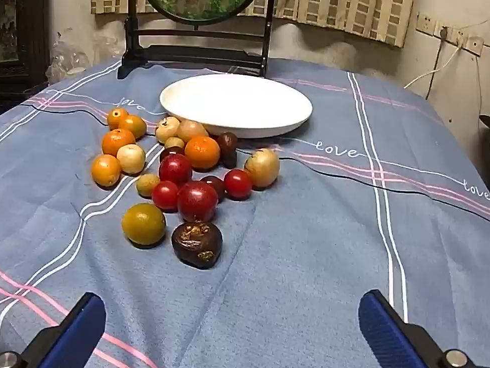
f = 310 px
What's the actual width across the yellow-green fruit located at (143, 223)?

4.2 cm.

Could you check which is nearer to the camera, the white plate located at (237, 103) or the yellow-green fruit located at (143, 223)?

The yellow-green fruit.

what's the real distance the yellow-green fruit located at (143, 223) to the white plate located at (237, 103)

35.7 cm.

